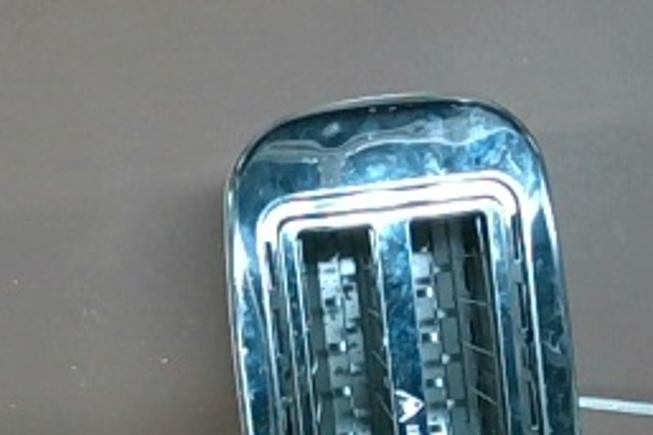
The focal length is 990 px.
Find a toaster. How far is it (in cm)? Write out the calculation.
Pixel: (407, 354)
Endpoints: (237, 391), (571, 345)
Apparent size = √((571 - 237)² + (391 - 345)²) = 337 px
Real size ≈ 15.6 cm
Distance = focal length · real size / apparent size = 990 · 15.6 / 337 = 45.8 cm
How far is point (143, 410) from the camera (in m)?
0.63
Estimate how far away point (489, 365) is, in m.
0.49
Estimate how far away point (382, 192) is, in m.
0.45
